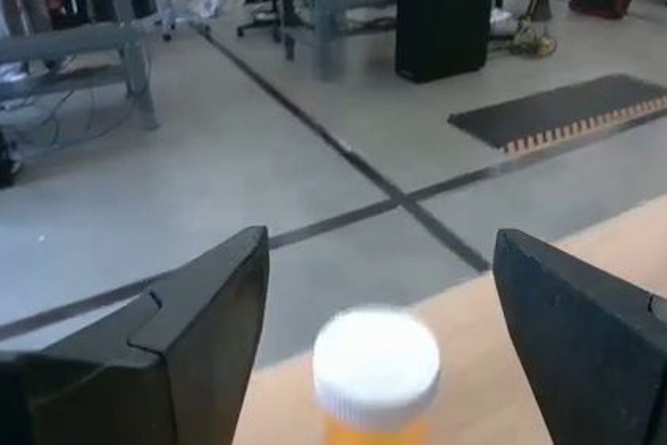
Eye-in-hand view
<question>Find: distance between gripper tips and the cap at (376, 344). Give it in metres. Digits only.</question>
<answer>0.019</answer>
